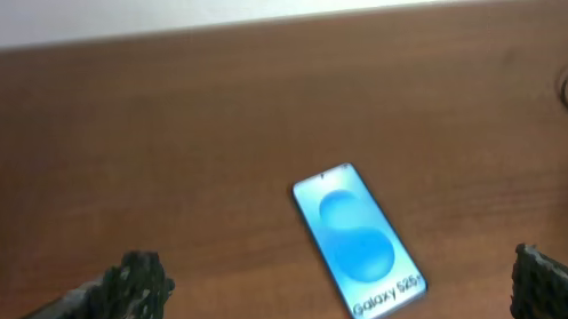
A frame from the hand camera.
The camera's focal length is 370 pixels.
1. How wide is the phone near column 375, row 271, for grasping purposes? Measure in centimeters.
approximately 7.3cm
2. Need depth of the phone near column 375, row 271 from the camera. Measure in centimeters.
approximately 34.3cm
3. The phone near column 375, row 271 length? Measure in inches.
approximately 6.2in
